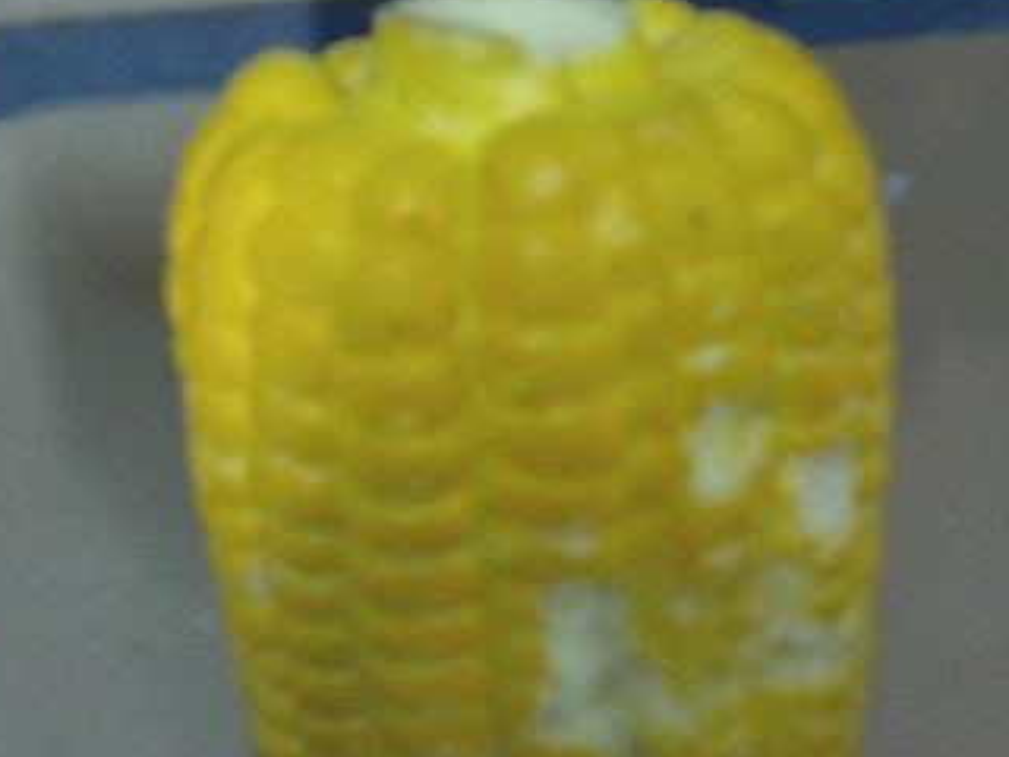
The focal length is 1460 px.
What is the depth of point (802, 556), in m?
0.095
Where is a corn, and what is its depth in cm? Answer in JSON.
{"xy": [531, 298], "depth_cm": 8.9}
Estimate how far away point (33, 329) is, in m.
0.179
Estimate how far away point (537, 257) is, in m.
0.089
